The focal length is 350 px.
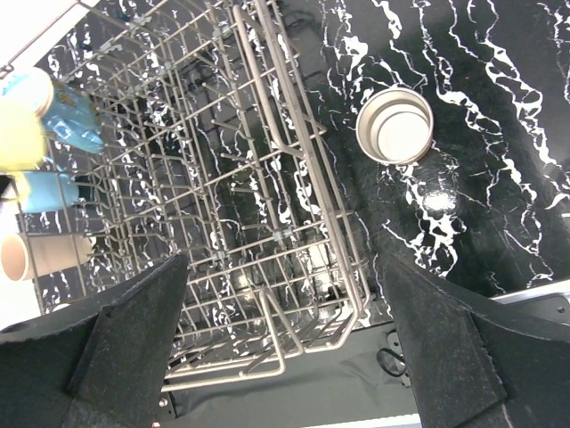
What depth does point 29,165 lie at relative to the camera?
40.3 centimetres

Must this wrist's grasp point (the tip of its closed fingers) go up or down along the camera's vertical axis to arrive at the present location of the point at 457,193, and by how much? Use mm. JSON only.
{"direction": "up", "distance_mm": 48}

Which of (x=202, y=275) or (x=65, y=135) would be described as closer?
(x=65, y=135)

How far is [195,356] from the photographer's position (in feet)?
1.91

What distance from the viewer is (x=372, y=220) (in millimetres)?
456

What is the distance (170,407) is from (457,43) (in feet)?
2.33

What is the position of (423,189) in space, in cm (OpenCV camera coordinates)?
(16.6, -3.5, 42.7)

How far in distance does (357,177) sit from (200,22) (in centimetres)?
36.4

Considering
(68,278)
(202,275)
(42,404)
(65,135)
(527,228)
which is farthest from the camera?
(68,278)

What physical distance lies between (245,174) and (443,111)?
0.28 m

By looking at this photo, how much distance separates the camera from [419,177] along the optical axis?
428mm

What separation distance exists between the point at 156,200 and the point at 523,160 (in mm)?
549

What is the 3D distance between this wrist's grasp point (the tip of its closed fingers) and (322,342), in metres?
0.21

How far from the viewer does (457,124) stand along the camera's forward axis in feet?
1.34

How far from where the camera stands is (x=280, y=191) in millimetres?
512

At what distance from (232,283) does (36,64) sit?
2.194ft

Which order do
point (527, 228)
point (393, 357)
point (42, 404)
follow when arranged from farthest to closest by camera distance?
point (393, 357), point (527, 228), point (42, 404)

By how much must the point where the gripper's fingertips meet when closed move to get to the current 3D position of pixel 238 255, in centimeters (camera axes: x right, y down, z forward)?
(-7.7, 4.0, 40.0)

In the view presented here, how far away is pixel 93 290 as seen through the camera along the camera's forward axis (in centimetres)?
70.5

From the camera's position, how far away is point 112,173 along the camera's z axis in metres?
0.66

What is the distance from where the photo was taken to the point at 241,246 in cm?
54.1

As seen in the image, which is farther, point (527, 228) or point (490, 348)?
point (527, 228)

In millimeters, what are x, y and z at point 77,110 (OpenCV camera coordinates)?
(-313, -160, 512)

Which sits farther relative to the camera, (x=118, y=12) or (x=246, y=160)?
(x=118, y=12)

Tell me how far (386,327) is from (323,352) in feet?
0.33

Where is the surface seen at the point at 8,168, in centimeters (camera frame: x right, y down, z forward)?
(-31.5, -5.5, 38.7)

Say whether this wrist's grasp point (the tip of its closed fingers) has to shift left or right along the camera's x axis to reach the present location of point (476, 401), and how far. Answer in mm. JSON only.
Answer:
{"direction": "right", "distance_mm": 44}
